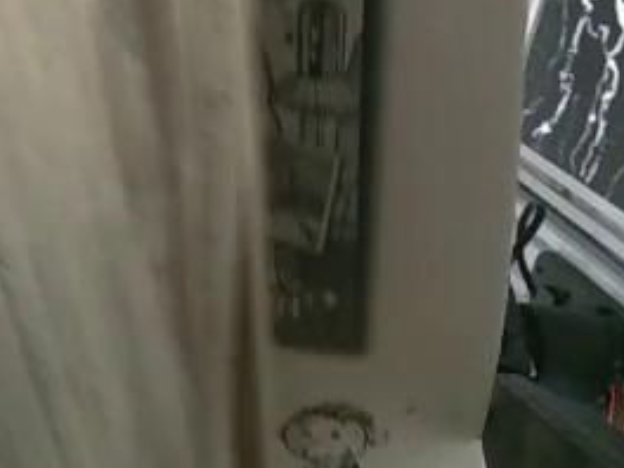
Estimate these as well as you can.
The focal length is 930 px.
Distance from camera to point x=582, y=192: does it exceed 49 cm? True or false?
True.

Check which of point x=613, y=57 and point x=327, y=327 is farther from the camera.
point x=613, y=57

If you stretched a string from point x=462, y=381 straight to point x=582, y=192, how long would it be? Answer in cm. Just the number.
56.6

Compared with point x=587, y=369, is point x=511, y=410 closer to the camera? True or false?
True.

